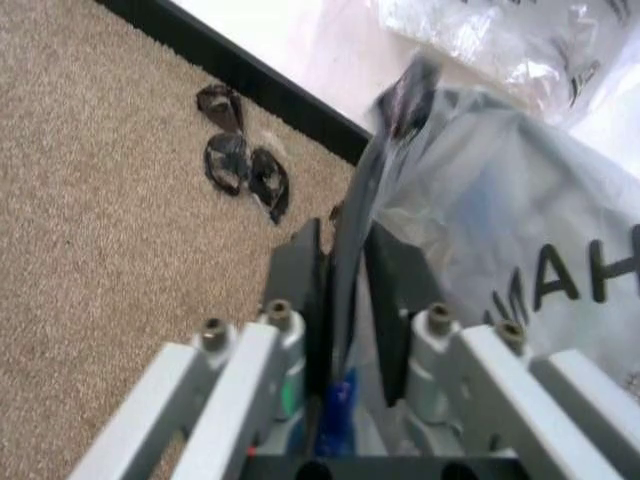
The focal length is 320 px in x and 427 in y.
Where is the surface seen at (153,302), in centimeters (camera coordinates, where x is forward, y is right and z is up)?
(31.3, -16.2, -4.5)

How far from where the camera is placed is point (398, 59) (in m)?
0.381

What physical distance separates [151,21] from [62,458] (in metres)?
0.365

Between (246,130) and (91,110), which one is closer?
(91,110)

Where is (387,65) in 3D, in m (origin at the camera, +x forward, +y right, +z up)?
(0.388, 0.080, 0.157)

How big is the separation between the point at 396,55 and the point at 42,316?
40.2cm

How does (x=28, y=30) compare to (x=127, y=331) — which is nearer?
(x=127, y=331)

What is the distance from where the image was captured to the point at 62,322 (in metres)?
0.276

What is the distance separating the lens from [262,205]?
39.9 centimetres

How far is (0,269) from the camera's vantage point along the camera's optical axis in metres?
0.271

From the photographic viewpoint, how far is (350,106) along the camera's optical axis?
0.434 m

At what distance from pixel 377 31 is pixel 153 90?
272 mm

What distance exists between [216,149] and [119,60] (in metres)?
0.140

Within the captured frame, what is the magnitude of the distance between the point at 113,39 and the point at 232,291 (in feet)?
0.913

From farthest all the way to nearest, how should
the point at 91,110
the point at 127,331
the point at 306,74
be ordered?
the point at 306,74, the point at 91,110, the point at 127,331

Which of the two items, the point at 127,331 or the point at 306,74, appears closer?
the point at 127,331

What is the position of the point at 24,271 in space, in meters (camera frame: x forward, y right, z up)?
(0.277, -0.256, -0.020)

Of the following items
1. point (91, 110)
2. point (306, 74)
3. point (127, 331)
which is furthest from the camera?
point (306, 74)

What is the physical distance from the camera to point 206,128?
0.404 meters

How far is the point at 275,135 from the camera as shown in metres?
0.445

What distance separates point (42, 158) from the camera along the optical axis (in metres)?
0.314

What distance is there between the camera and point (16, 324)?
0.262 m

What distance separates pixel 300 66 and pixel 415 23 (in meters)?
0.159
